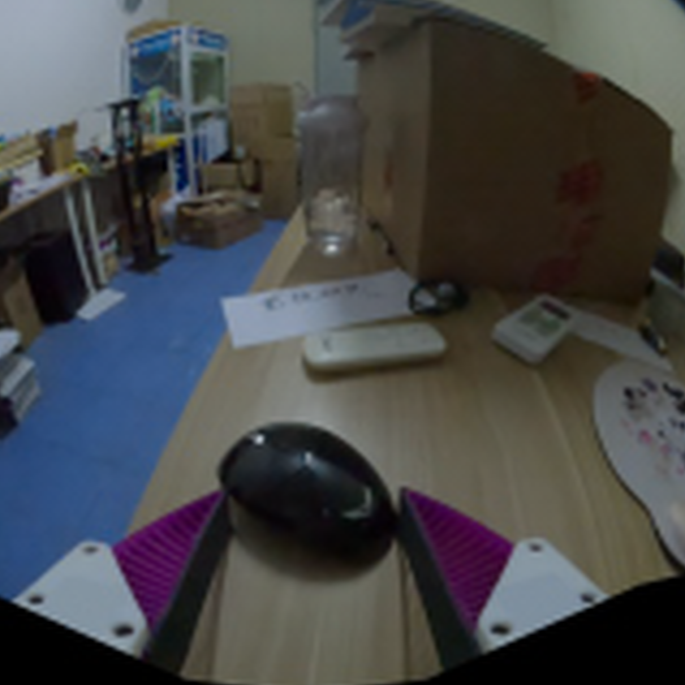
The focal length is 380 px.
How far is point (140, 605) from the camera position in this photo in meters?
0.068

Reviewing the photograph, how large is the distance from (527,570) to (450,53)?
16.10 inches

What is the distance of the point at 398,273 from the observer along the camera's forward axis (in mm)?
467

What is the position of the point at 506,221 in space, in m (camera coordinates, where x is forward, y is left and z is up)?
(0.394, -0.193, 0.140)

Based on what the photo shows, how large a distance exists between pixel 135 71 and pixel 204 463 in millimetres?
3739

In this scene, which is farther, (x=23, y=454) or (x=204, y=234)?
(x=204, y=234)

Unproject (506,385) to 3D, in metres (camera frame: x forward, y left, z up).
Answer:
(0.301, -0.141, -0.036)

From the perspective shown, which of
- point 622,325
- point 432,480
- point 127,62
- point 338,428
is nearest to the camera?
point 432,480

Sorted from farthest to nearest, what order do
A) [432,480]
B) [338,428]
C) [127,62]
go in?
[127,62], [338,428], [432,480]

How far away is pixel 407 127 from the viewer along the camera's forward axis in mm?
398

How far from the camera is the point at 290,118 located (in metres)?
3.085

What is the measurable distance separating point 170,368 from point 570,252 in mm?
1460

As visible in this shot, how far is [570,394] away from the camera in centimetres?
29.3

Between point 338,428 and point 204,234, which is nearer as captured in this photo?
point 338,428

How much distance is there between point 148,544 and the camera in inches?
3.90

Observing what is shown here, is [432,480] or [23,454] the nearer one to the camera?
[432,480]

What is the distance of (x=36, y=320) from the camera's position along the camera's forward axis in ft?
5.146

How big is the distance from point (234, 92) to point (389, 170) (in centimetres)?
304.2

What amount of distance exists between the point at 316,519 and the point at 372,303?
274 millimetres

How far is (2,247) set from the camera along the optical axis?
137.3 centimetres

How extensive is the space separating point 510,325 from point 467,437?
14.9 cm

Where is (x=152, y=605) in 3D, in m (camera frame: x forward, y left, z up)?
(0.070, 0.047, -0.069)

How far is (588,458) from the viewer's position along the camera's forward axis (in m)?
0.232
